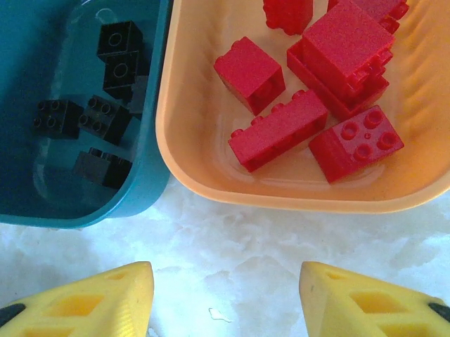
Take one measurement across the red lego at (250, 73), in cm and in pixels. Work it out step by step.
Real size ≈ 4.7 cm
Opposite edges: (228, 51), (274, 97)
Size in pixels = √((274 − 228)² + (97 − 51)²) = 65 px
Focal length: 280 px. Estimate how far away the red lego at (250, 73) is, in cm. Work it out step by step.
Depth = focal length × real size ÷ size in pixels = 280 × 4.7 ÷ 65 = 20.2 cm
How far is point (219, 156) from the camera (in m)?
0.215
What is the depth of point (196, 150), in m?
0.196
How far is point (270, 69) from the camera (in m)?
0.184
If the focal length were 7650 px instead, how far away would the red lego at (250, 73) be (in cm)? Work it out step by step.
Depth = focal length × real size ÷ size in pixels = 7650 × 4.7 ÷ 65 = 553.2 cm
